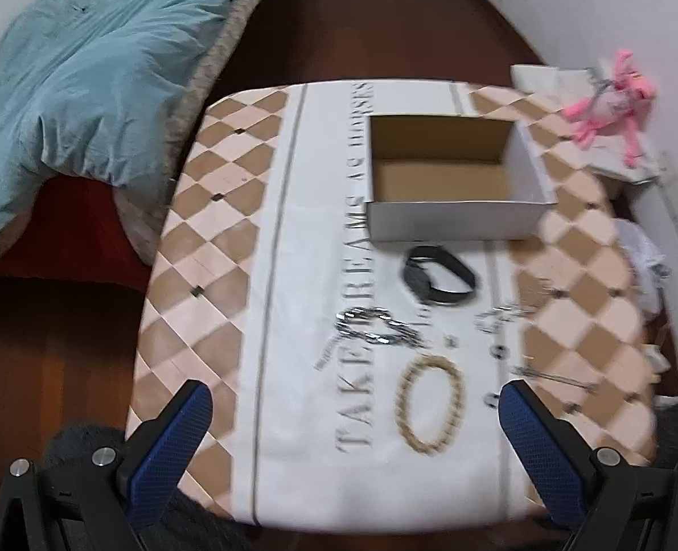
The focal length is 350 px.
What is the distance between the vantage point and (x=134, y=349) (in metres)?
0.823

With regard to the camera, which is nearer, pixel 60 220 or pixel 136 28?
pixel 136 28

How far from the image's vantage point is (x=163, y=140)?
17.68 inches

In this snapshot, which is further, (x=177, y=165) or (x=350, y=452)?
(x=177, y=165)

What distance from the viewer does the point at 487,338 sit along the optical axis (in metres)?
0.308

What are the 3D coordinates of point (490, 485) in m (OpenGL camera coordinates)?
(0.135, -0.189, -0.250)

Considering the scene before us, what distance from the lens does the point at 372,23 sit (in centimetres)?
137.5

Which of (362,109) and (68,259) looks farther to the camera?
(68,259)

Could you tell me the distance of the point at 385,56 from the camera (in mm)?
1230

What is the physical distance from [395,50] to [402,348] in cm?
139.8

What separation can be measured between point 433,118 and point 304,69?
112.8 centimetres

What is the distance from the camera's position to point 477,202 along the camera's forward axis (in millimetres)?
288

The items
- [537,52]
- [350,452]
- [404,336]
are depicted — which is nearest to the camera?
[350,452]

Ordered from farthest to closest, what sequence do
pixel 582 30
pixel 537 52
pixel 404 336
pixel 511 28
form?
pixel 511 28, pixel 537 52, pixel 582 30, pixel 404 336

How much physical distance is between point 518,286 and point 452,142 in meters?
0.180

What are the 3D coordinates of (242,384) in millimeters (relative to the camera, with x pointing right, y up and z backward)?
(-92, -103, -311)

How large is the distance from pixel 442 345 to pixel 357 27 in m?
1.631

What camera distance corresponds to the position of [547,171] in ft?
1.255

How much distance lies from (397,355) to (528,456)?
0.229m

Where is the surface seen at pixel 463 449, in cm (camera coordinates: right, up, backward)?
(10.9, -15.4, -26.9)

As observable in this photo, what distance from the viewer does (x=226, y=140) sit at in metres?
0.449

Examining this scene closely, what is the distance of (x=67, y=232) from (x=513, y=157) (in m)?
0.732

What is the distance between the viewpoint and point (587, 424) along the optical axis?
258 mm
